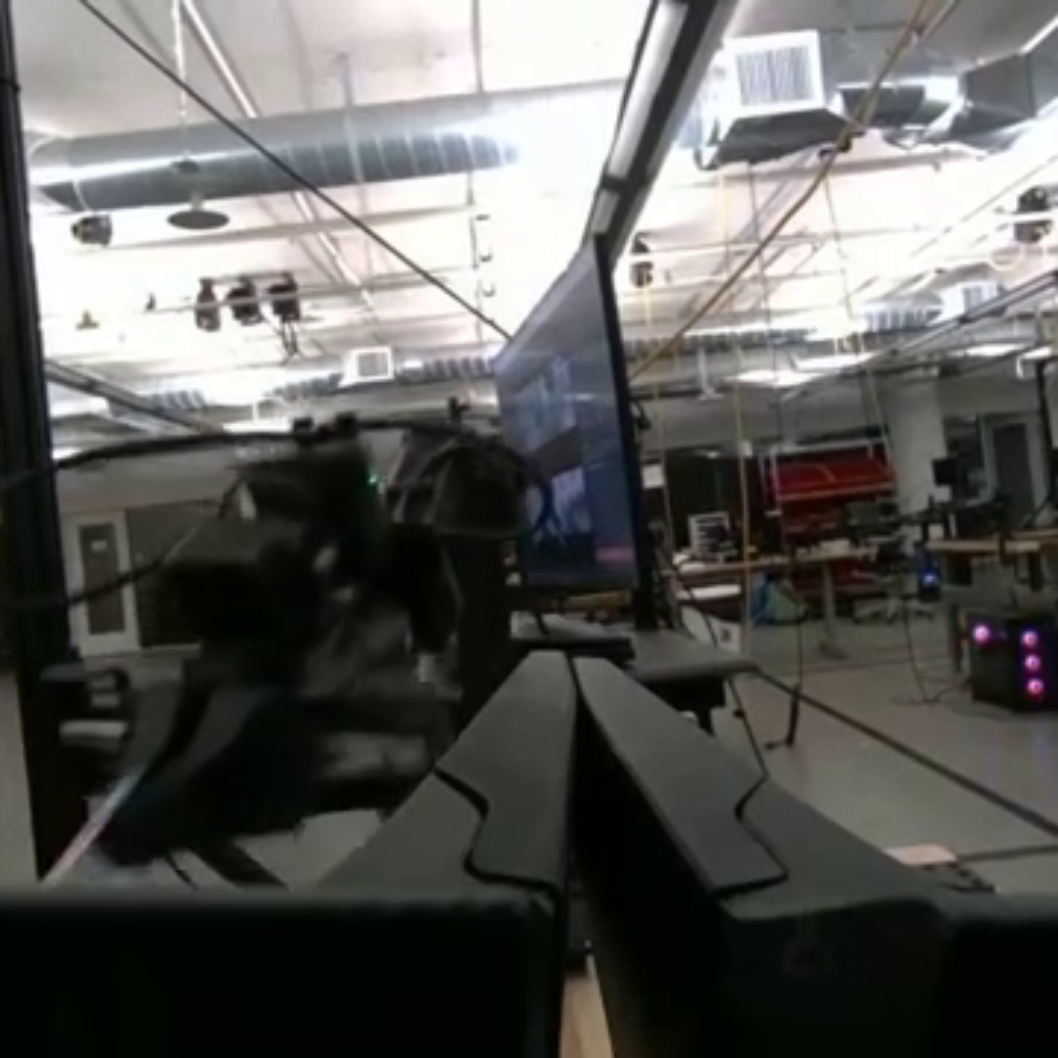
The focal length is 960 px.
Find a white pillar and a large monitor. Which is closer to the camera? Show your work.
White pillar: pixel (909, 398), depth: about 533.3 cm
Large monitor: pixel (562, 357), depth: about 133.4 cm
Compare the depths: 133.4 < 533.3
Answer: large monitor
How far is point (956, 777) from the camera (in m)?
3.738
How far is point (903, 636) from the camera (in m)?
5.528
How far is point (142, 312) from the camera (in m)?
5.010
